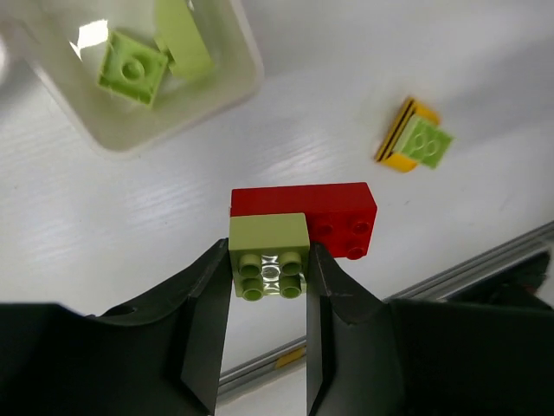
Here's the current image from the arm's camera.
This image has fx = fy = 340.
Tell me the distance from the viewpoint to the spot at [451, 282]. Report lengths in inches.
17.7 in
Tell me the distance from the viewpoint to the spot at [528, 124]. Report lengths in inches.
14.5 in
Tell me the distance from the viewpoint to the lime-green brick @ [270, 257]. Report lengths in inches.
5.3 in
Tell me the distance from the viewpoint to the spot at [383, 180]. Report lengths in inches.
13.0 in
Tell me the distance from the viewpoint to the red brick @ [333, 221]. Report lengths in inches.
5.9 in
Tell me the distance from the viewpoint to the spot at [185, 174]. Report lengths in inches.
10.1 in
